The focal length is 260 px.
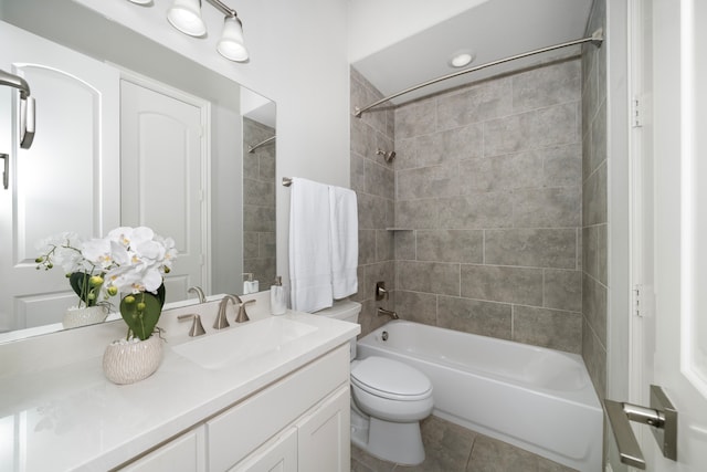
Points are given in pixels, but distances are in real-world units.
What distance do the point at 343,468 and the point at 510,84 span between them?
2.55 m

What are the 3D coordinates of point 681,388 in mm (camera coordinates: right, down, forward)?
(529, 246, 420)

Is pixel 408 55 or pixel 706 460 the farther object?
pixel 408 55

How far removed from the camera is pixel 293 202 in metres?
1.40

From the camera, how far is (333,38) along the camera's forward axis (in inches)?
69.8

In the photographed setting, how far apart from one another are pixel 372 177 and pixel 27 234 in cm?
186

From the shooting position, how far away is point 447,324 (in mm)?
2207

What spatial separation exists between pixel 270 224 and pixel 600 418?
1840 mm

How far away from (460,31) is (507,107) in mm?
693

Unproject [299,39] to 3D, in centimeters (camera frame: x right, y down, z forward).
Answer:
(-31, -115, 152)

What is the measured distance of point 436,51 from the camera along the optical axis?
176 cm

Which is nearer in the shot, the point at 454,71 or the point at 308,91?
the point at 308,91

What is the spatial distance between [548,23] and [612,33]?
0.69 metres

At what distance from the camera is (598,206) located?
1.26 metres

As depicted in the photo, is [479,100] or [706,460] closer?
[706,460]

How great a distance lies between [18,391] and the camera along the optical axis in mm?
619

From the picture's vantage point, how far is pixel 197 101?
1077 millimetres

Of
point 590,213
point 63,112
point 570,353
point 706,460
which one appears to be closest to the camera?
point 706,460

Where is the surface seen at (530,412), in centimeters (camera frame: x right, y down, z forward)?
(93, 93, 137)

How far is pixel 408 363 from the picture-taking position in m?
1.72

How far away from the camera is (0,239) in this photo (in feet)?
2.20

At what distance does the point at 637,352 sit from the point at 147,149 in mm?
1794

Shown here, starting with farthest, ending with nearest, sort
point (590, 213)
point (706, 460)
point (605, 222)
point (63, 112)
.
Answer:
point (590, 213) → point (605, 222) → point (63, 112) → point (706, 460)
